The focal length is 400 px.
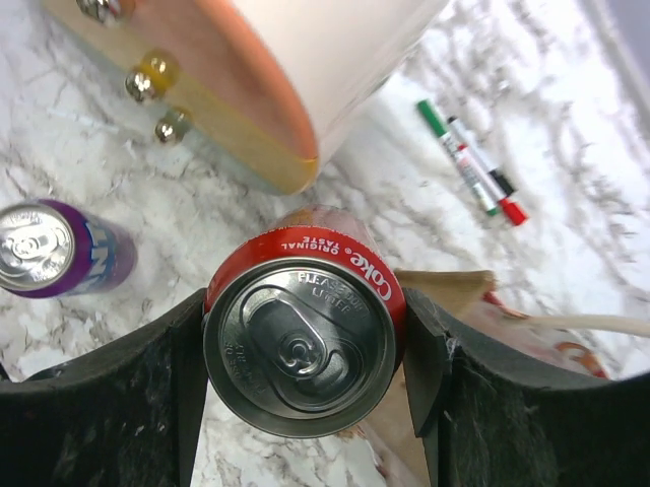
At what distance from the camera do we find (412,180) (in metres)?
0.411

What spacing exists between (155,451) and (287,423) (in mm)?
42

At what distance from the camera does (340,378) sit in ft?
0.376

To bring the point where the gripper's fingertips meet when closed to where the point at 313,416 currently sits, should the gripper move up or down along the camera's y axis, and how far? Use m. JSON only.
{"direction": "down", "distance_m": 0.032}

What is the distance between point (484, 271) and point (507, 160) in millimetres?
234

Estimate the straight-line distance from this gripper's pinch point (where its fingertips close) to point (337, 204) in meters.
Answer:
0.253

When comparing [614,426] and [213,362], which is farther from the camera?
[213,362]

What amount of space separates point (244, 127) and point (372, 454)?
1.059 feet

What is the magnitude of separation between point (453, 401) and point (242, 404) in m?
0.062

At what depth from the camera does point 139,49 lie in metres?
0.222

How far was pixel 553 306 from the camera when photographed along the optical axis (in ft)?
1.404

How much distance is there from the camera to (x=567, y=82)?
0.455 m

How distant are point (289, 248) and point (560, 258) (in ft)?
1.368

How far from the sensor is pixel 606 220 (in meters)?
0.449

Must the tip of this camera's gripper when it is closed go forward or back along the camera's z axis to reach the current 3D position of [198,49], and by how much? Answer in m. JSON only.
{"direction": "forward", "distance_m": 0.027}

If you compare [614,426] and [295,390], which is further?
[295,390]

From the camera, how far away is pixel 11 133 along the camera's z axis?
0.348 meters

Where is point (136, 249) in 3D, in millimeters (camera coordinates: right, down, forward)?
(-172, 3, 359)

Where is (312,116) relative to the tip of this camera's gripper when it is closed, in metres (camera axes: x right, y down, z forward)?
(0.000, -0.077, 0.033)

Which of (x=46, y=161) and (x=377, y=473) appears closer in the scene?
(x=46, y=161)

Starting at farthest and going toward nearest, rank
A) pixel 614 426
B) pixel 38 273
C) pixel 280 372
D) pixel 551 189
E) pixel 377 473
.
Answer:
pixel 551 189
pixel 377 473
pixel 38 273
pixel 280 372
pixel 614 426

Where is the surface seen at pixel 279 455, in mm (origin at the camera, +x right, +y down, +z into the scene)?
(-43, 193, 366)

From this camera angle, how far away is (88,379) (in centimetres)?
6.7

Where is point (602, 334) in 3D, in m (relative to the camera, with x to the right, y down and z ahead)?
(0.304, 0.098, 0.436)

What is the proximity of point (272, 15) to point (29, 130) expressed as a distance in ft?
1.028

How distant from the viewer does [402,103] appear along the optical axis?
416 millimetres

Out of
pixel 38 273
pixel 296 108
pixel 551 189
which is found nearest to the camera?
pixel 296 108
